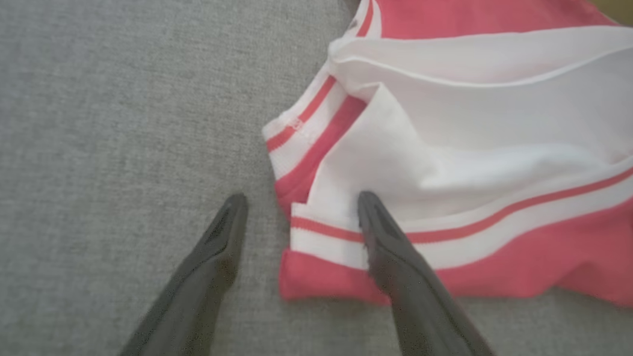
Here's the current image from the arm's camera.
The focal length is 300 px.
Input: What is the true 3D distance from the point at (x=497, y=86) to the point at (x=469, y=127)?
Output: 0.018 m
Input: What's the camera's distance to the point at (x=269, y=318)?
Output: 0.088 m
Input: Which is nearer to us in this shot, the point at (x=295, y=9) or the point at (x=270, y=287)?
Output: The point at (x=270, y=287)
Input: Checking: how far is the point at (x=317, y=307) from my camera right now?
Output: 0.094 m
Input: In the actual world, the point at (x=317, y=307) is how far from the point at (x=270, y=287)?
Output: 0.017 m
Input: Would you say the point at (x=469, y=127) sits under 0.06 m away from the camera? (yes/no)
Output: No
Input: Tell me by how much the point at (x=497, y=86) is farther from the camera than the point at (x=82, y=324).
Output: 0.043 m
